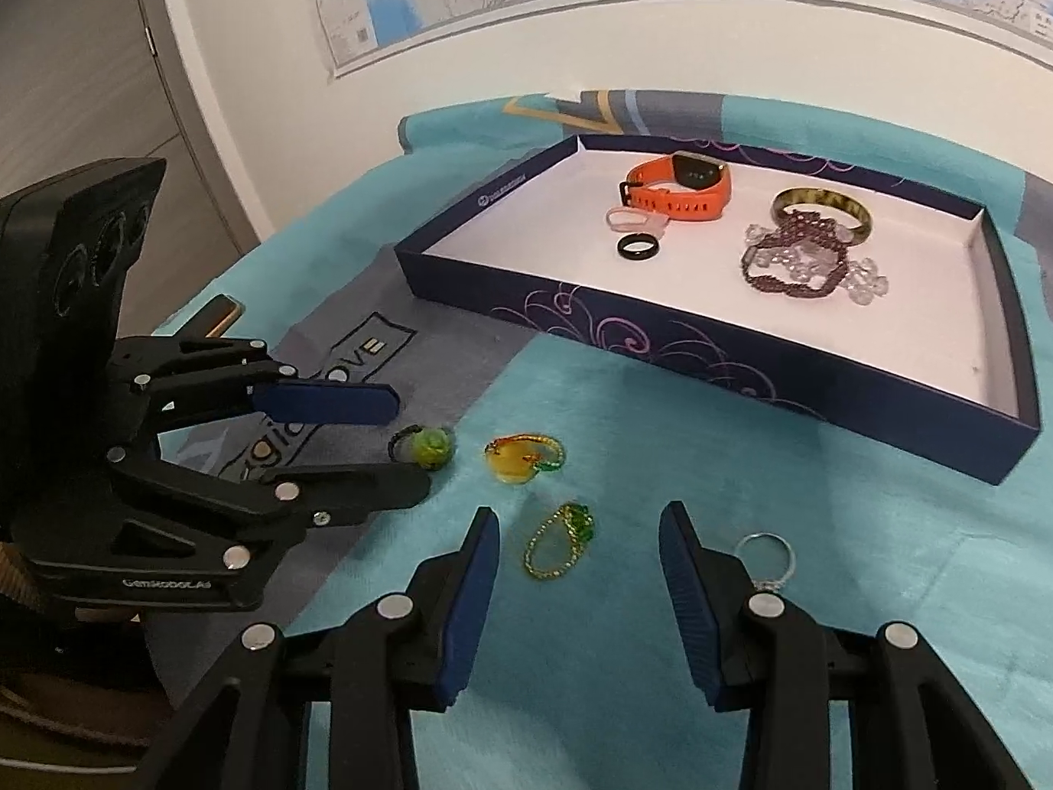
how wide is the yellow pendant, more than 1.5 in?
no
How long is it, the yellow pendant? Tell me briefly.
Maybe 1.1 in.
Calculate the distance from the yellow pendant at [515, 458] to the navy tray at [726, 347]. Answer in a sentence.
It's about 3.1 in.
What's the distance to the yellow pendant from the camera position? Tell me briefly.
6.0 in from the camera.
